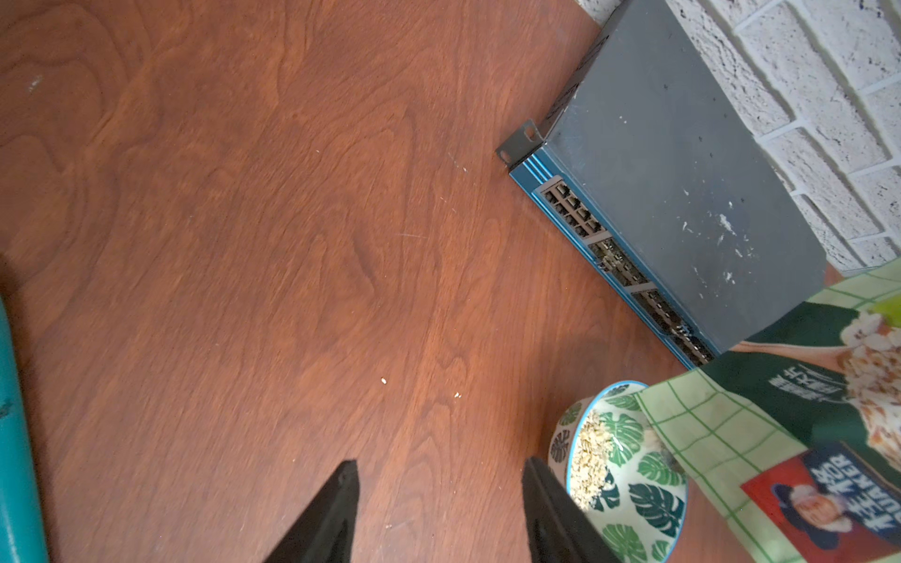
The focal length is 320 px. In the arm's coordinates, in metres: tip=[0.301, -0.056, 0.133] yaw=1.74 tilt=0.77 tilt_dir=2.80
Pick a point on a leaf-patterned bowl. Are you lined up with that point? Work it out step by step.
Leaf-patterned bowl: at (636, 514)
Spot straight below the gripper: (364, 408)
Error right in the picture ≈ 0.202 m
Error up in the picture ≈ -0.082 m
Picture right, in the arm's axes = (cos(yaw), sin(yaw)) = (cos(1.74), sin(1.74)) = (-0.168, 0.986)
Picture up, in the arm's axes = (-sin(yaw), cos(yaw)) = (-0.986, -0.168)
Move = error right · picture right + error up · picture up = 0.202 · (-0.168, 0.986) + (-0.082) · (-0.986, -0.168) = (0.047, 0.213) m
Target = tip + move = (0.301, -0.056) + (0.047, 0.213) = (0.348, 0.157) m
Distance to move = √(0.047² + 0.213²) = 0.218 m
Lined up (within 0.02 m)? 0.218 ≥ 0.02, so no
